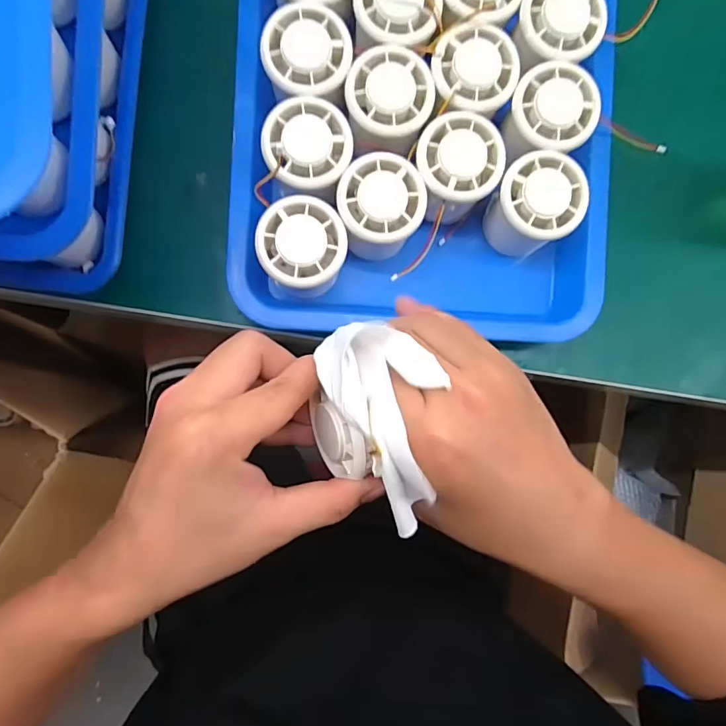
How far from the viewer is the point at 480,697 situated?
0.319 m

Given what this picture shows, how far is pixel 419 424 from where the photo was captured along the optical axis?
19.7 cm

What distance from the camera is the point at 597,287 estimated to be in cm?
33.6

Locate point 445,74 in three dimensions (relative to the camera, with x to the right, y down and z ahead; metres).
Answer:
(0.053, -0.186, 0.317)

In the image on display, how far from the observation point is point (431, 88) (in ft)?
1.037

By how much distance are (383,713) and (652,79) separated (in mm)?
563

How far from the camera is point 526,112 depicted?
32.0 centimetres

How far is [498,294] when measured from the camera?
1.183 ft

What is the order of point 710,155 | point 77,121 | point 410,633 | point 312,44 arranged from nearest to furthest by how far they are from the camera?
point 77,121 → point 312,44 → point 410,633 → point 710,155

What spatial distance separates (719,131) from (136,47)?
1.458ft

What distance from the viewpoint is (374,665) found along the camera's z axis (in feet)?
1.114

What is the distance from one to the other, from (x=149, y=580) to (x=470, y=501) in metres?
0.143

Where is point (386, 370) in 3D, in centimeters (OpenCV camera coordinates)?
(1.0, 0.4, 20.4)

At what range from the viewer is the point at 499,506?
0.212m

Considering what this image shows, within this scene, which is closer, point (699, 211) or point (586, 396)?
point (699, 211)

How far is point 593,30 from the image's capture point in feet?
1.054

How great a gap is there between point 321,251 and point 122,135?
164mm

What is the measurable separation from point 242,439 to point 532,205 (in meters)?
0.240

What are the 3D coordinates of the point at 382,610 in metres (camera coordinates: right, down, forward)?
(0.015, 0.195, 0.358)

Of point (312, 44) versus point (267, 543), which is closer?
point (267, 543)

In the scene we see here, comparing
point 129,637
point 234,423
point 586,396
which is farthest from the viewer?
point 586,396

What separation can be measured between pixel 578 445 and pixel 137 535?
641mm

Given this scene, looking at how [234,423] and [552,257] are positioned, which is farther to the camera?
[552,257]
